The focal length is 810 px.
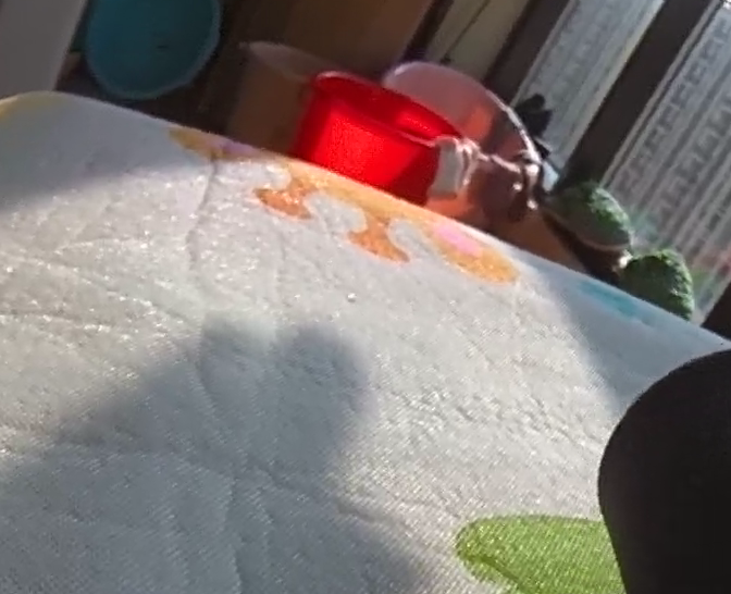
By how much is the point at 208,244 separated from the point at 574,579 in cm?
17.5

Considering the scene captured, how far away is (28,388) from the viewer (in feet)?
0.625

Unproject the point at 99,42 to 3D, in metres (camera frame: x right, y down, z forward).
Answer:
(-0.693, -0.651, 1.935)

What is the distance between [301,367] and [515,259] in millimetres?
200

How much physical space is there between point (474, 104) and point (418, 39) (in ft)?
1.252

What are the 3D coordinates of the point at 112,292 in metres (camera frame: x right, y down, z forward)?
(-0.078, -0.004, 0.243)

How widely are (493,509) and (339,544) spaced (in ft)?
0.194

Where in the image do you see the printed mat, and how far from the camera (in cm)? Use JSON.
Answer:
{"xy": [66, 373], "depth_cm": 20.2}

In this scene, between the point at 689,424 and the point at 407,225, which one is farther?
the point at 407,225

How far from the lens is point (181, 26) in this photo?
1.950 metres

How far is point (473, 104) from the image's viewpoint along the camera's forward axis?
78.13 inches

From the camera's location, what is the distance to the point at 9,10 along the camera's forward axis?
1566 millimetres

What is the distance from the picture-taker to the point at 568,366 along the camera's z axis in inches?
13.07

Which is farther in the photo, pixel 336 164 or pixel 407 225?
pixel 336 164

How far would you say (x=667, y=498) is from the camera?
0.465 feet

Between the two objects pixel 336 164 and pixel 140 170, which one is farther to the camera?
pixel 336 164

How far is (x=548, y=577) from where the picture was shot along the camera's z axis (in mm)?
210

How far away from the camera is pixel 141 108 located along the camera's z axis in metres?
1.926
